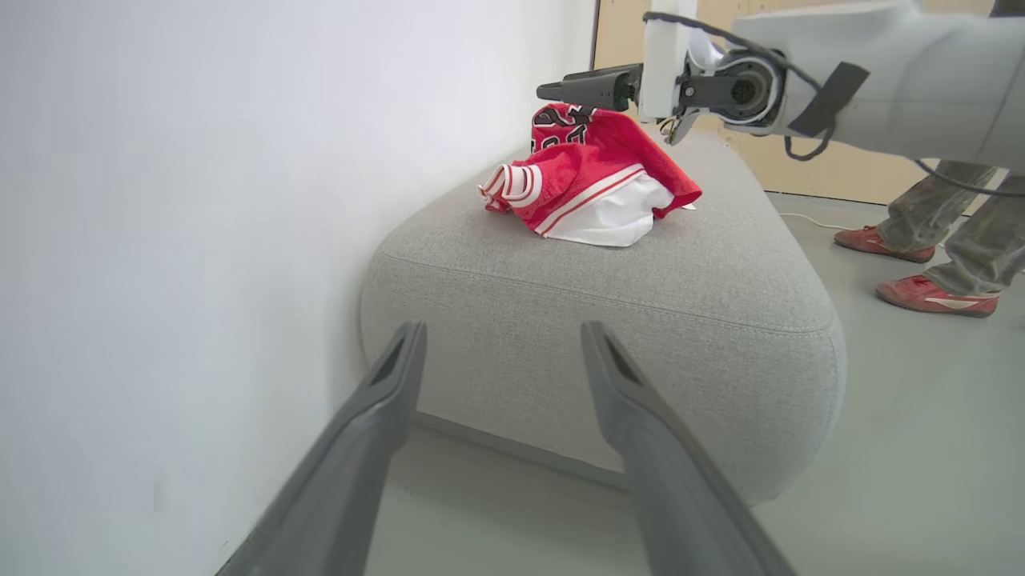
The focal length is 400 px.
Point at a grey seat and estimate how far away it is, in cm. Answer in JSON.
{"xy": [709, 298], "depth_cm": 38.0}
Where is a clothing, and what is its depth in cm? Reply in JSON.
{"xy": [596, 182], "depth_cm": 43.0}
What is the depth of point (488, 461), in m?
0.619
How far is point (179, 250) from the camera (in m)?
0.339
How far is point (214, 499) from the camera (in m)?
0.414
